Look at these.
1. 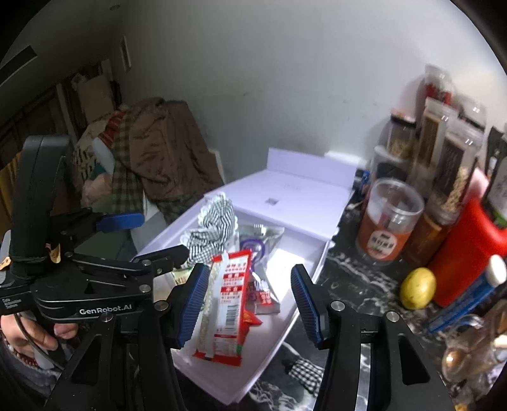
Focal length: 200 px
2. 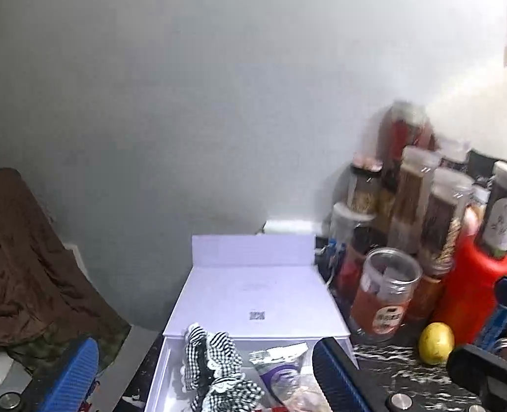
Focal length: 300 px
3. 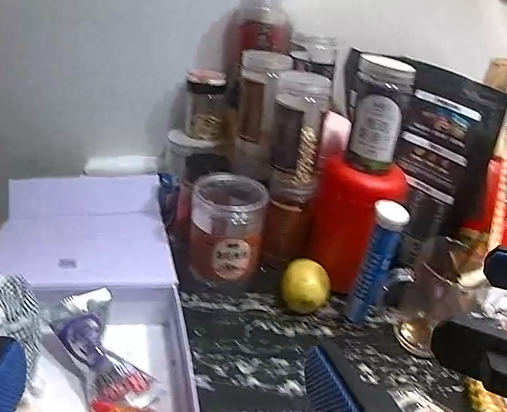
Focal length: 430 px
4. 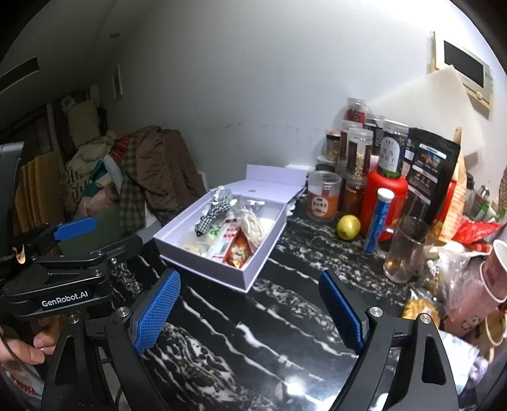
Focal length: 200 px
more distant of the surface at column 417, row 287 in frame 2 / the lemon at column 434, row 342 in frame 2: The surface at column 417, row 287 in frame 2
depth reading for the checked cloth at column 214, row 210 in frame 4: 0.441 m
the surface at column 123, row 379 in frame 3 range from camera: 0.330 m
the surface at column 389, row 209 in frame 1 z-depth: 0.199 m
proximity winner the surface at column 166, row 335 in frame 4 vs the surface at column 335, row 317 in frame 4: The surface at column 335, row 317 in frame 4
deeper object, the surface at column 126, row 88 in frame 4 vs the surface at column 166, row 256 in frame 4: The surface at column 126, row 88 in frame 4
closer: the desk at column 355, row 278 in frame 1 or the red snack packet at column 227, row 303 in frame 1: The red snack packet
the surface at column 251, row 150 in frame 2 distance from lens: 0.564 m
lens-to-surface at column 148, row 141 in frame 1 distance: 0.641 m
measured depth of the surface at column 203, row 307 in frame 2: 0.387 m
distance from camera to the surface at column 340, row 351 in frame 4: 0.211 m
